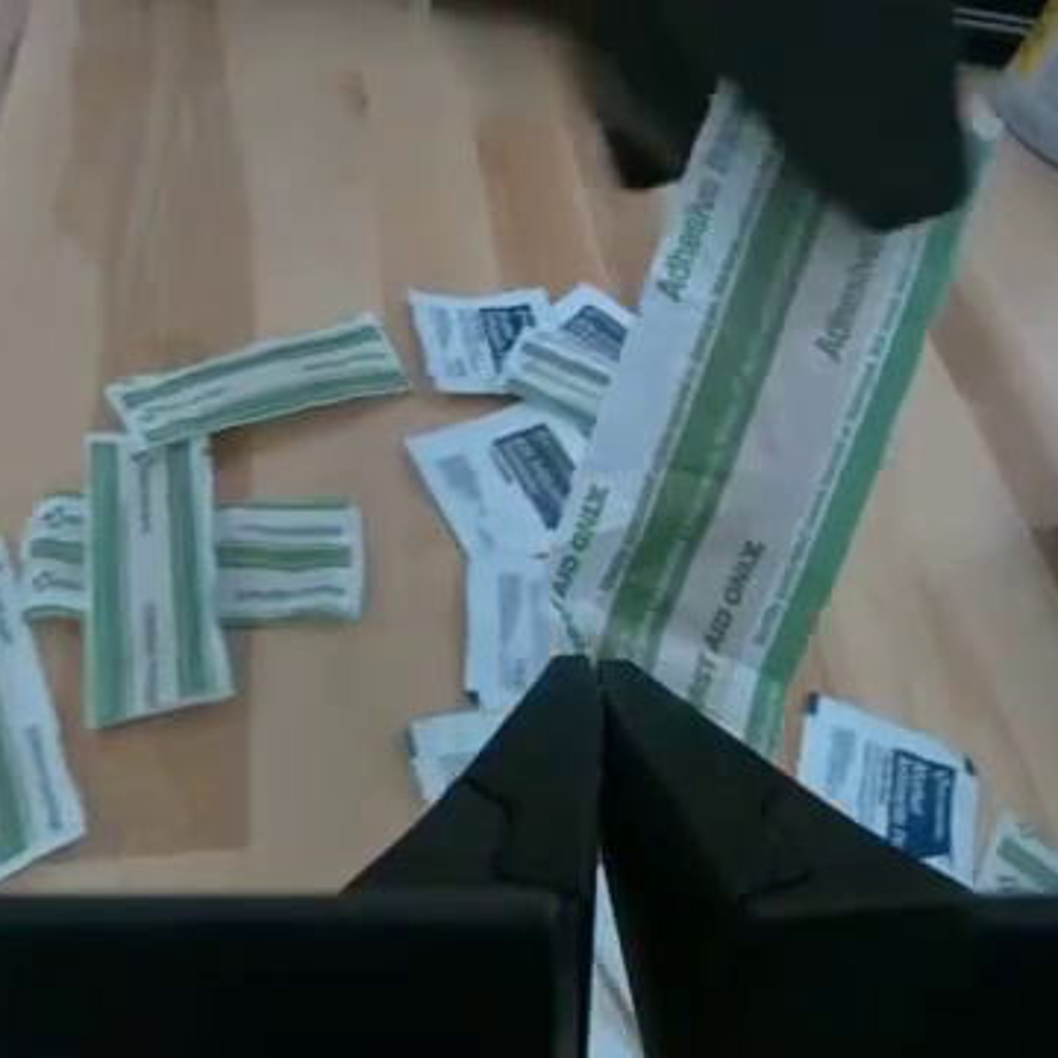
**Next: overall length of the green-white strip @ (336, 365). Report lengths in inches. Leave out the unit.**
3.4

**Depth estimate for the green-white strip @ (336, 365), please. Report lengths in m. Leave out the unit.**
0.306

